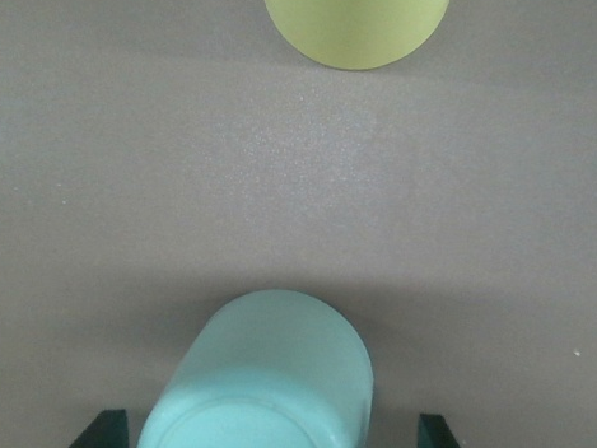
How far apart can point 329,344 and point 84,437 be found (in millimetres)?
75

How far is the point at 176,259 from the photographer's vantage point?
8.02 inches

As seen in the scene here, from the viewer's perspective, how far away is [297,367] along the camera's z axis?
12.9 cm

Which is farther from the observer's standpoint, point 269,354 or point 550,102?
point 550,102

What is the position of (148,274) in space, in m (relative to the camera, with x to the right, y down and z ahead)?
(-0.062, 0.021, 0.204)

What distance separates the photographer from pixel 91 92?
0.683 ft

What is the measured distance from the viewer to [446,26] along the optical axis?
0.198 meters

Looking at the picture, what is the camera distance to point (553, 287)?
7.56 inches

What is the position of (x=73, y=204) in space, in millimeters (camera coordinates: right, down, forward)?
(-94, -8, 207)

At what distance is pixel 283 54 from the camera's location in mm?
203

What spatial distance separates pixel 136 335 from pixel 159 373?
0.061 ft

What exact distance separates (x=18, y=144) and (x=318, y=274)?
13.7 cm

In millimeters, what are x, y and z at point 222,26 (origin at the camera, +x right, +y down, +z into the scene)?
(-31, -81, 205)

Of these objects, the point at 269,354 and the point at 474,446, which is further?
the point at 474,446

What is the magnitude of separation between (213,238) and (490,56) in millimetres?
133

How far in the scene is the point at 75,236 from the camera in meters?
0.207

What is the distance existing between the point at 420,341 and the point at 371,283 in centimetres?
3.1

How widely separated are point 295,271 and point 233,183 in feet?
0.144

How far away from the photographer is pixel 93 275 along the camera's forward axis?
0.206m

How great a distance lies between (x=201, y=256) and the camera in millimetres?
203
